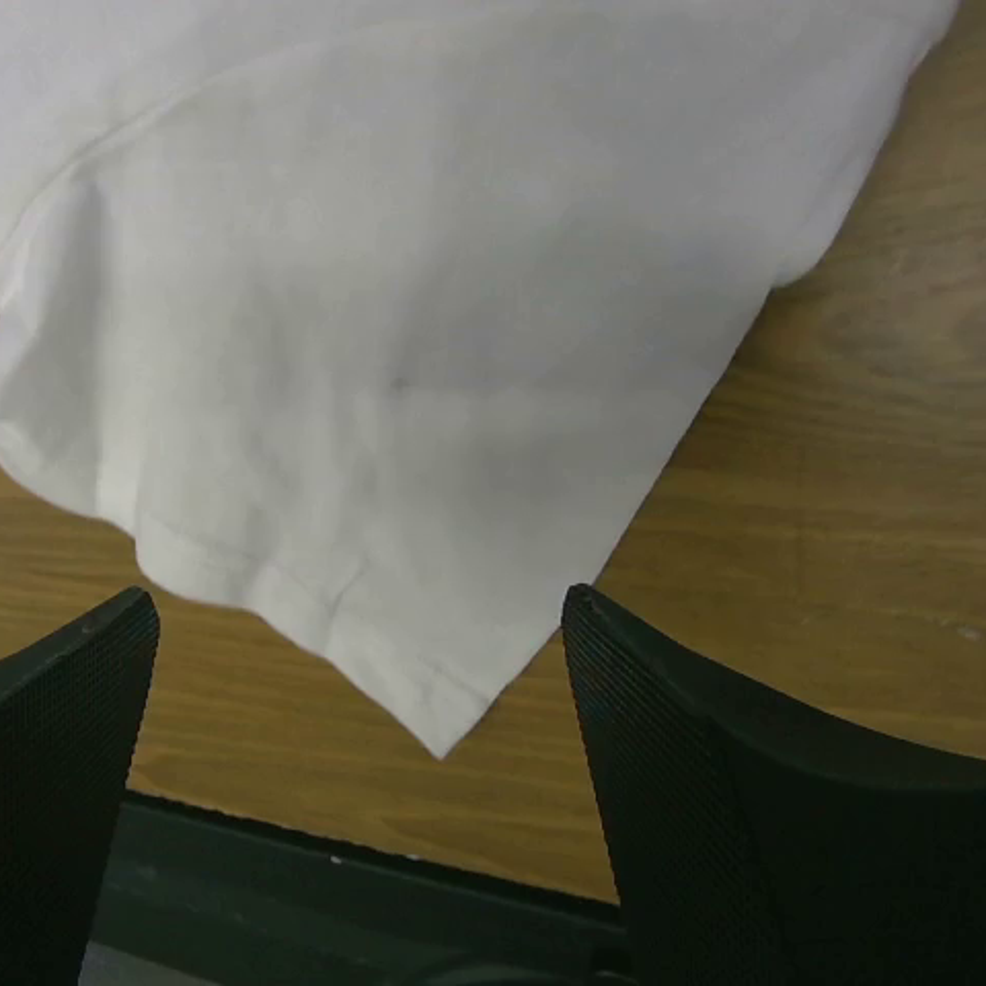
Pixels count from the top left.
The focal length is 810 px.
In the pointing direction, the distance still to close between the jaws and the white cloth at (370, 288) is 6.7 centimeters.
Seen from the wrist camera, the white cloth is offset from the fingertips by 0.3 centimeters to the right.
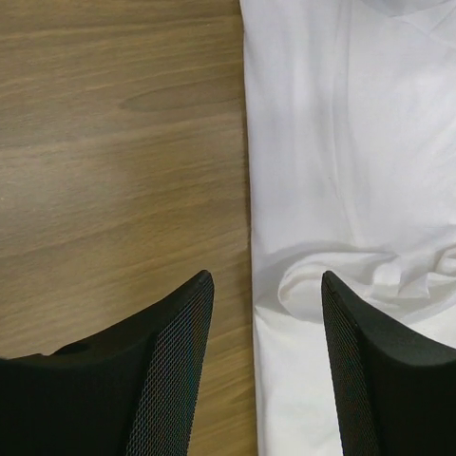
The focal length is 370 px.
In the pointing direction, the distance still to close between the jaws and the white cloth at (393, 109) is 16.4 centimeters.
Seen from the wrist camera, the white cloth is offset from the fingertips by 9.0 centimeters to the right.
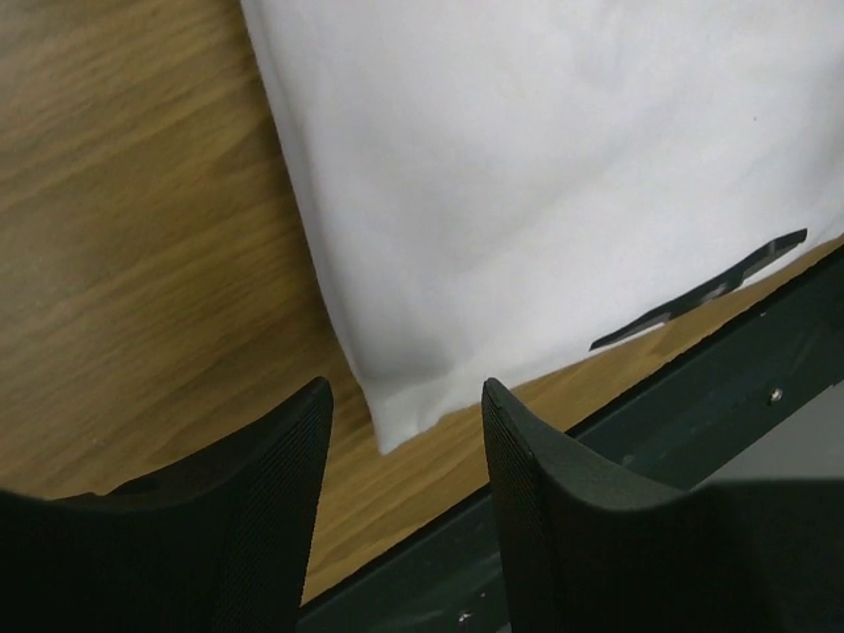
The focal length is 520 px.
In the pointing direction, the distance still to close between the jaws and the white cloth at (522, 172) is 4.3 centimeters.
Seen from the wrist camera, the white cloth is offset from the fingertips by 3.4 centimeters to the right.
